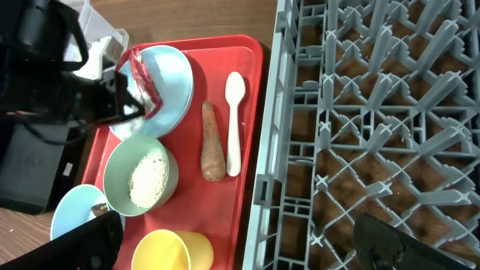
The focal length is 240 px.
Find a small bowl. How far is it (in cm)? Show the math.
Location: (140, 145)
Endpoints: (110, 205), (166, 149)
Span in pixels = sqrt((166 - 110)^2 + (205 - 149)^2) = 79 px
Real span ≈ 11.5 cm
Distance = focal length * real span / span in pixels = 240 * 11.5 / 79 = 34.9 cm
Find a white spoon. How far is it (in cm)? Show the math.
Location: (235, 85)
Endpoints: (235, 72), (235, 175)
Span in pixels = 175 - 72 = 103 px
Real span ≈ 16.0 cm
Distance = focal length * real span / span in pixels = 240 * 16.0 / 103 = 37.3 cm
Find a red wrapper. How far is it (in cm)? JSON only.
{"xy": [151, 94], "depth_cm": 40.1}
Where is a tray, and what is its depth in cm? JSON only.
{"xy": [202, 209], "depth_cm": 35.4}
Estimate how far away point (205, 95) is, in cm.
40.6
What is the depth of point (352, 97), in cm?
31.2
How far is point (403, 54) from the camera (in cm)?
29.9
